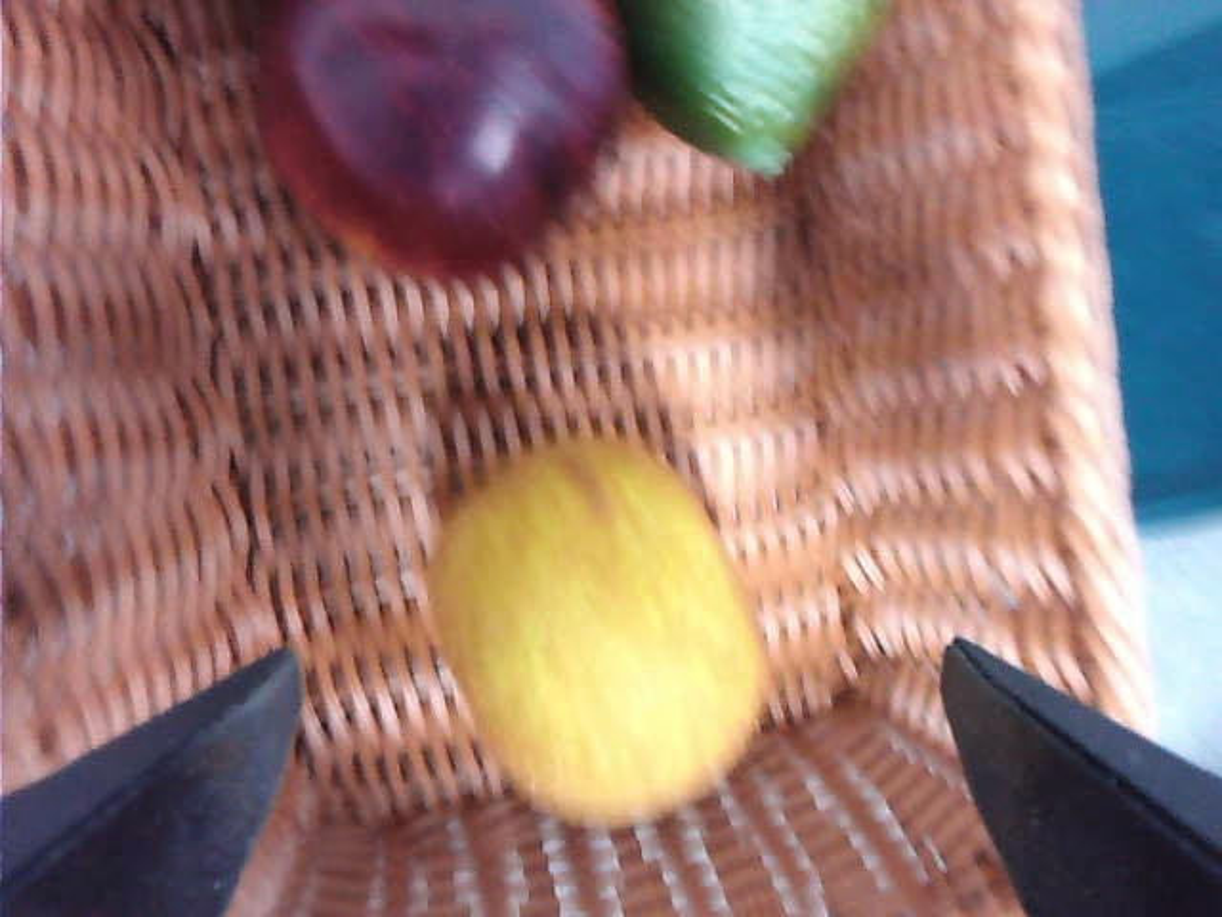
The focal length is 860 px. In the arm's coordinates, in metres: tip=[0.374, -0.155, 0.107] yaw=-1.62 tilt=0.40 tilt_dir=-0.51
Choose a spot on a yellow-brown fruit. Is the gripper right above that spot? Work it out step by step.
Yellow-brown fruit: at (594, 629)
Going straight down, the gripper lands at: (604, 632)
Gap right in the picture ≈ -0.002 m
Gap up in the picture ≈ 0.001 m
Picture right, in the arm's axes = (cos(yaw), sin(yaw)) = (cos(-1.62), sin(-1.62)) = (-0.049, -0.999)
Picture up, in the arm's axes = (-sin(yaw), cos(yaw)) = (0.999, -0.049)
Move = gap right · picture right + gap up · picture up = -0.002 · (-0.049, -0.999) + 0.001 · (0.999, -0.049) = (0.001, 0.002) m
Goal = tip + move = (0.374, -0.155) + (0.001, 0.002) = (0.375, -0.153) m
Distance to move = √(0.001² + 0.002²) = 0.002 m
Lined up (within 0.02 m)? 0.002 < 0.02, so yes
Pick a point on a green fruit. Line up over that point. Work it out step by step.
Green fruit: at (749, 67)
Going straight down, the gripper lands at: (604, 632)
Gap right in the picture ≈ 0.026 m
Gap up in the picture ≈ 0.097 m
Picture right, in the arm's axes = (cos(yaw), sin(yaw)) = (cos(-1.62), sin(-1.62)) = (-0.049, -0.999)
Picture up, in the arm's axes = (-sin(yaw), cos(yaw)) = (0.999, -0.049)
Move = gap right · picture right + gap up · picture up = 0.026 · (-0.049, -0.999) + 0.097 · (0.999, -0.049) = (0.096, -0.031) m
Goal = tip + move = (0.374, -0.155) + (0.096, -0.031) = (0.470, -0.186) m
Distance to move = √(0.096² + (-0.031)²) = 0.101 m
Lined up before moving (within 0.02 m)? 0.101 ≥ 0.02, so no
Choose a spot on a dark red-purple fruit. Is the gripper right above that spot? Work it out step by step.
Dark red-purple fruit: at (445, 117)
Going straight down, the gripper lands at: (604, 632)
Gap right in the picture ≈ -0.025 m
Gap up in the picture ≈ 0.081 m
Picture right, in the arm's axes = (cos(yaw), sin(yaw)) = (cos(-1.62), sin(-1.62)) = (-0.049, -0.999)
Picture up, in the arm's axes = (-sin(yaw), cos(yaw)) = (0.999, -0.049)
Move = gap right · picture right + gap up · picture up = -0.025 · (-0.049, -0.999) + 0.081 · (0.999, -0.049) = (0.082, 0.021) m
Goal = tip + move = (0.374, -0.155) + (0.082, 0.021) = (0.456, -0.134) m
Distance to move = √(0.082² + 0.021²) = 0.085 m
Lined up (within 0.02 m)? 0.085 ≥ 0.02, so no
